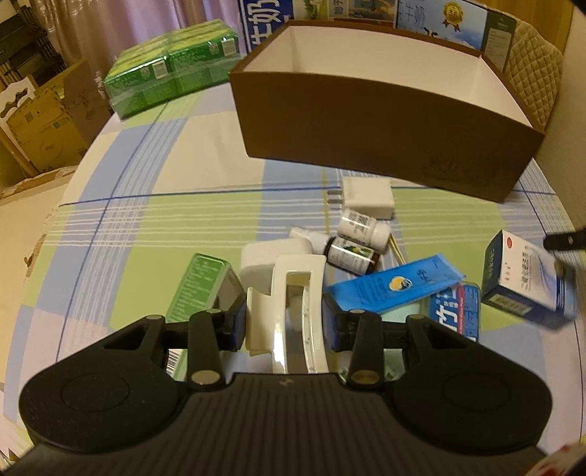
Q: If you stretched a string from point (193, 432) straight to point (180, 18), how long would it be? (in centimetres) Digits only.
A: 157.5
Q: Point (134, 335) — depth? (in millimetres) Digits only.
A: 80
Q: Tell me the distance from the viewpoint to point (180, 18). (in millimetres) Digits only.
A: 995
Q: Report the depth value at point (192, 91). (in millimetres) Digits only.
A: 455
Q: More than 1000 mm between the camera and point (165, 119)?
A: no
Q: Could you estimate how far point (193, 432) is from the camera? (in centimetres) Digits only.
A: 4.1
